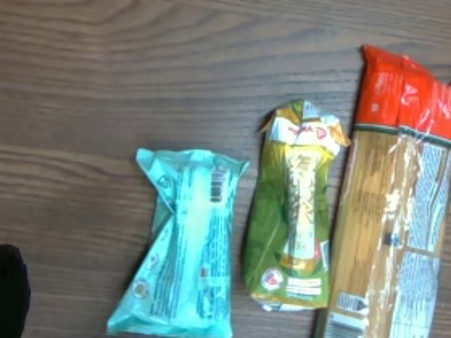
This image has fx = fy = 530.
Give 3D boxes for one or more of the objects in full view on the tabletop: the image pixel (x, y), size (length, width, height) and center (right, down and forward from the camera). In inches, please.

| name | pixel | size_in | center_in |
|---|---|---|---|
| green snack wrapper | [285, 253] | [5.5, 2.2, 2.2] | [1.9, 0.9, 14.8] |

